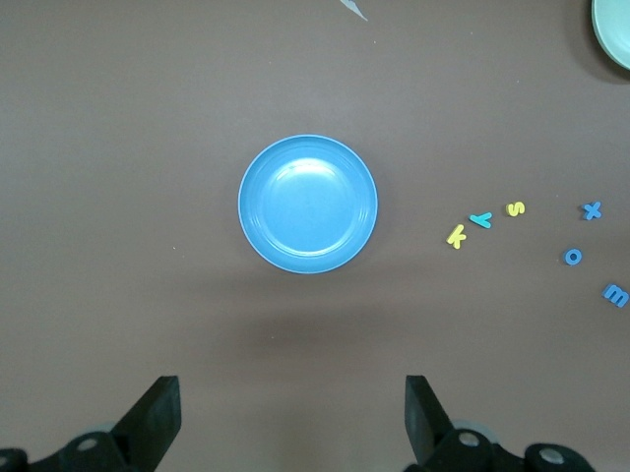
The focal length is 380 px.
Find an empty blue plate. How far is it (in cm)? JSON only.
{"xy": [307, 204], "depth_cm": 56.1}
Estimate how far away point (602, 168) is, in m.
0.566
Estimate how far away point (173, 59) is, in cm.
53.4
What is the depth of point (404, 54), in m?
0.538
